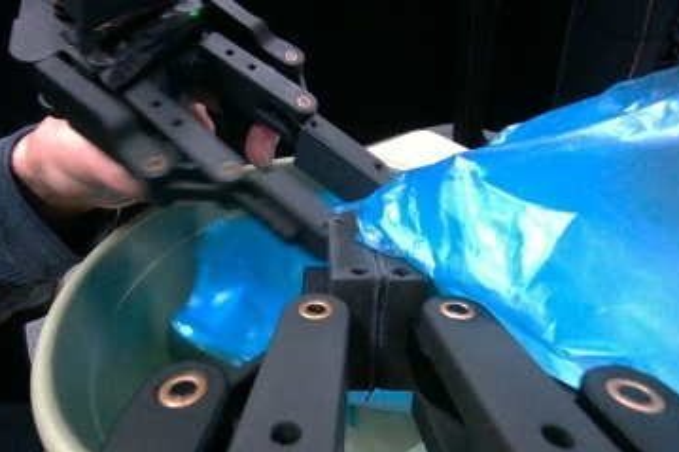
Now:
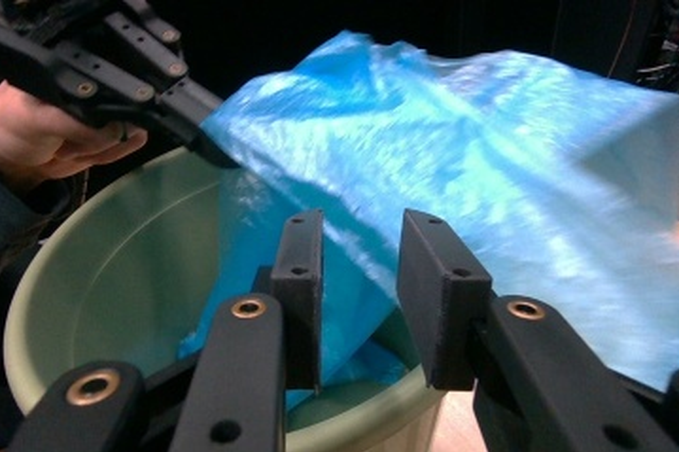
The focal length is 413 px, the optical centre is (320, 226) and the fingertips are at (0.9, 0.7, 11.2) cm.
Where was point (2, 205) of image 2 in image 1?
[42, 244]
